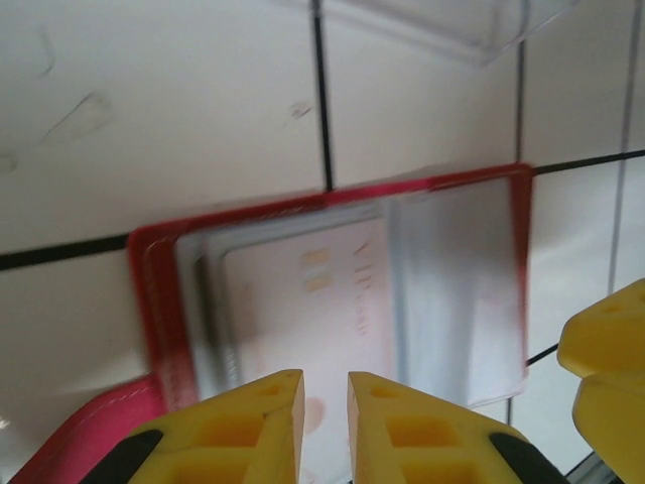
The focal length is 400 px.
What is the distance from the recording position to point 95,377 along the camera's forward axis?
0.101 metres

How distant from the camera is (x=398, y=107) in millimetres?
137

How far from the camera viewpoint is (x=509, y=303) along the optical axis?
0.179m

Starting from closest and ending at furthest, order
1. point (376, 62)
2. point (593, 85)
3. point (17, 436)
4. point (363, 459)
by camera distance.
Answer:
point (363, 459) → point (17, 436) → point (376, 62) → point (593, 85)

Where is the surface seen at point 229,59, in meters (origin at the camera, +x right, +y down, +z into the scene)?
(-0.024, -0.049, 0.105)

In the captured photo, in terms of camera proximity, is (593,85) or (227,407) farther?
(593,85)

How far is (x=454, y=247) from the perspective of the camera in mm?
156

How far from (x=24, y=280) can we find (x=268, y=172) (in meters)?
0.065

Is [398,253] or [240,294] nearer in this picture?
[240,294]

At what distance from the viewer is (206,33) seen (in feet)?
0.332

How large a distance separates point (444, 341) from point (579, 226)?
11.7 centimetres

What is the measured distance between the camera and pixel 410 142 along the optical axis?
0.467ft

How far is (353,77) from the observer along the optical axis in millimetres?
126

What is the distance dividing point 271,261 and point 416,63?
86mm

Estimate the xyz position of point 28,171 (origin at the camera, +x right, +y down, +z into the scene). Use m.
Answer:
(-0.064, -0.016, 0.087)

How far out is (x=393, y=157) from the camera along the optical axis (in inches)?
5.49

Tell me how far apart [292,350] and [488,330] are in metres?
0.098
